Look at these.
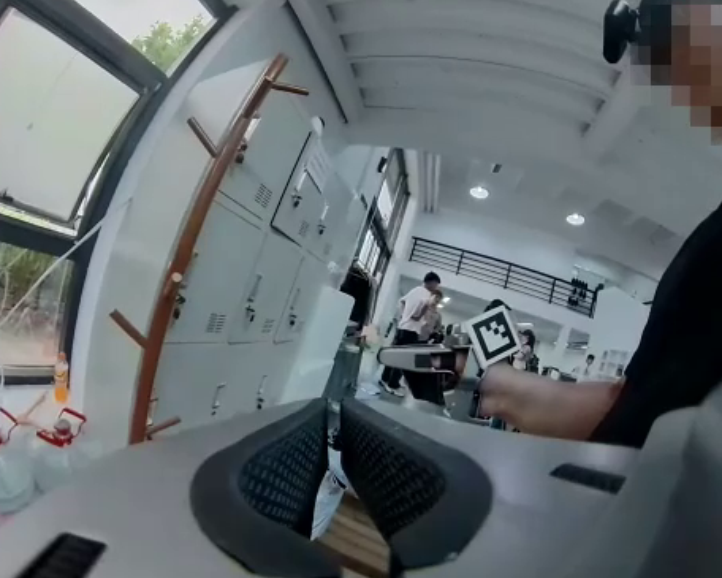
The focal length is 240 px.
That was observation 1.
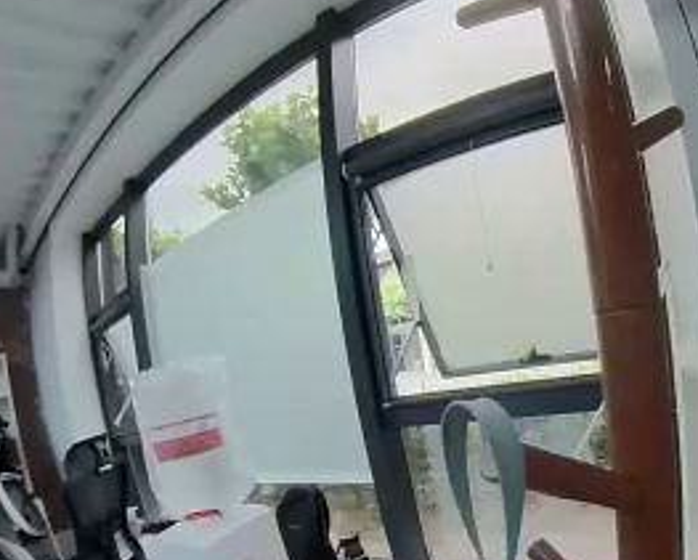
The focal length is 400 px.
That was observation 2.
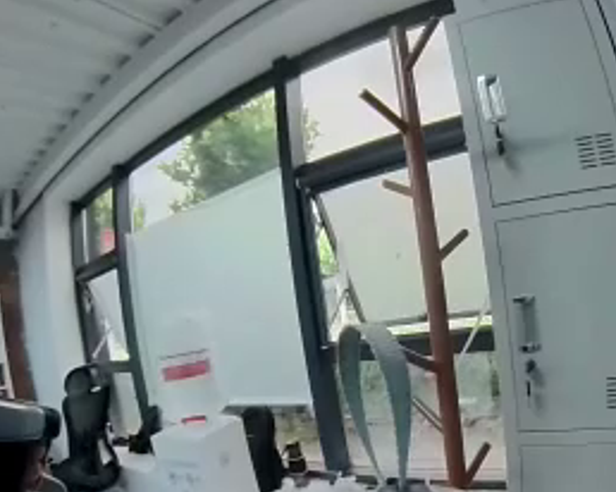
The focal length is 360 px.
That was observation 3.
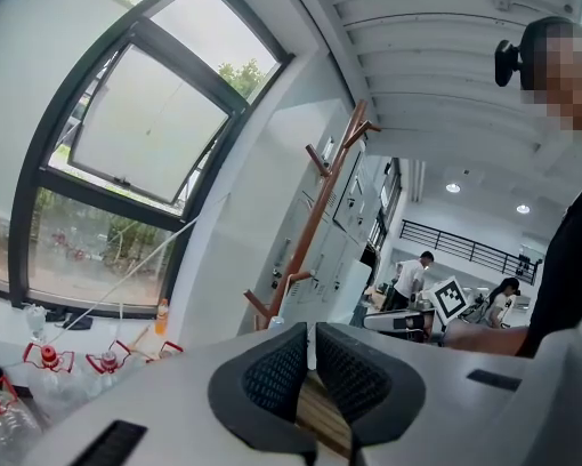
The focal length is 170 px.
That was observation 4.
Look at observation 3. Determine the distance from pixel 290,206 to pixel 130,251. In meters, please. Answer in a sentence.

Measured in 3D, the distance from pixel 290,206 to pixel 130,251 is 1.69 meters.

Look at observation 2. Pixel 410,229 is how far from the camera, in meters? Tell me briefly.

The range from the camera to pixel 410,229 is 1.49 meters.

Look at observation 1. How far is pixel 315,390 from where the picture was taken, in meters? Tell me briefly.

Pixel 315,390 is at a depth of 1.64 meters.

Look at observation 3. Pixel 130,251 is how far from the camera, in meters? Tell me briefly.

The camera sees pixel 130,251 at a depth of 2.88 meters.

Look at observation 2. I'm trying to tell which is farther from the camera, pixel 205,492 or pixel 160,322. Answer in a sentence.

Looking at pixel 205,492 and pixel 160,322, the one further back is pixel 160,322.

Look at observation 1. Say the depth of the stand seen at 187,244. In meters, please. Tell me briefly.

The stand seen at 187,244 sits 0.38 meters from the camera.

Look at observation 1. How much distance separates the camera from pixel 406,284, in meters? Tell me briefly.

The distance from the camera to pixel 406,284 is 5.77 meters.

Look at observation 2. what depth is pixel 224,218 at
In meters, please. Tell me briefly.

Pixel 224,218 is at a depth of 2.08 meters.

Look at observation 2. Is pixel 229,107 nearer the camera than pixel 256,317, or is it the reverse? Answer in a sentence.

Of pixel 229,107 and pixel 256,317, the one in front from the camera's view is pixel 256,317.

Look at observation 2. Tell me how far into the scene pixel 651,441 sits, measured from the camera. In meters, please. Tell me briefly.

Measured from the camera, pixel 651,441 is 0.13 meters away.

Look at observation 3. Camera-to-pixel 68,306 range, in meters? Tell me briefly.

Judging by eye, pixel 68,306 is 3.35 meters from the camera.

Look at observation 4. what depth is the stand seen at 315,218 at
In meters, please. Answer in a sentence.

From where the picture was taken, the stand seen at 315,218 is about 0.44 meters away.

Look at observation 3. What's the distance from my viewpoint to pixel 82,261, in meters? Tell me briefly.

The z-distance from the camera to pixel 82,261 is 3.52 meters.

